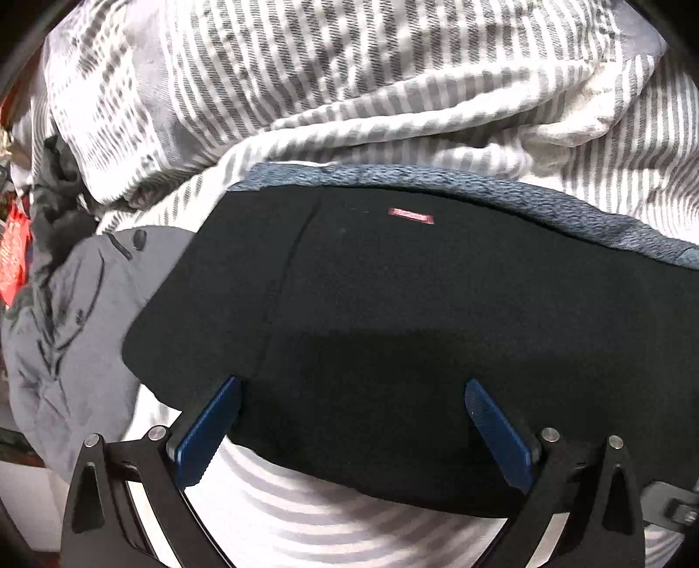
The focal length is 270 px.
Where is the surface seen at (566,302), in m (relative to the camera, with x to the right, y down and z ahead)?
(0.121, 0.002, 0.111)

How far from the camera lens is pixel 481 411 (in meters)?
0.088

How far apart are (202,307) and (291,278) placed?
0.062 metres

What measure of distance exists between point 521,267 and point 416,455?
0.109 metres

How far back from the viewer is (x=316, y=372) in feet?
0.398

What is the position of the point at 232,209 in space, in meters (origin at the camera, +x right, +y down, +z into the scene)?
(-0.086, -0.067, 0.184)

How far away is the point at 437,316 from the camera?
12.3 centimetres

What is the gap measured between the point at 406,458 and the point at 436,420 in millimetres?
21

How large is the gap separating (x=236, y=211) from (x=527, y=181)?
0.232m

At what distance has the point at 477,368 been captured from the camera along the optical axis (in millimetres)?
109

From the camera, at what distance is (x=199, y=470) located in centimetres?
6.7

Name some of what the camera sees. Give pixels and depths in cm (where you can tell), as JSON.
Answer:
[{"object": "grey garment", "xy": [74, 323]}, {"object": "grey-and-white striped sheet", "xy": [306, 87]}, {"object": "small red tag", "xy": [410, 216], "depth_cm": 14.7}, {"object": "black pants", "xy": [393, 314], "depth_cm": 12.7}, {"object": "blue-grey knit cloth", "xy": [480, 192], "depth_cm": 14.2}]

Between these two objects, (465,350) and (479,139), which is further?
(479,139)

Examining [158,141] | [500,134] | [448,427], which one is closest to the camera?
[448,427]

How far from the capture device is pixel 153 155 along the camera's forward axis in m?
0.257

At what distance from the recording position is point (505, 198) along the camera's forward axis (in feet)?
0.451

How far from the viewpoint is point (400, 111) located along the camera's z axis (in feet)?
0.564
